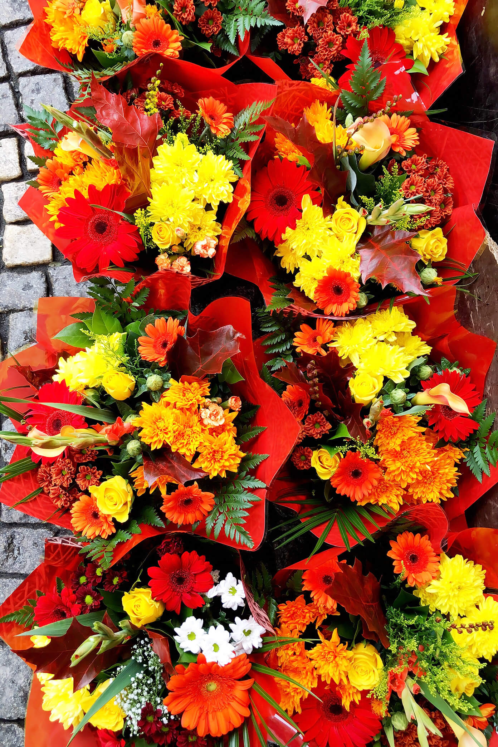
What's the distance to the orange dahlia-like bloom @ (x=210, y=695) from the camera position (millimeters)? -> 695
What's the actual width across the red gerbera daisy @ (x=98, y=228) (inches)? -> 3.9
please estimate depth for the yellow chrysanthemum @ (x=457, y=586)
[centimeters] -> 76.6
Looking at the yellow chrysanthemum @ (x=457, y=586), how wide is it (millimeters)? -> 75
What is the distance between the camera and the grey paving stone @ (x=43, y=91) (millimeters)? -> 1112
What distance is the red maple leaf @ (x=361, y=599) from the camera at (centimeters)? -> 73.8
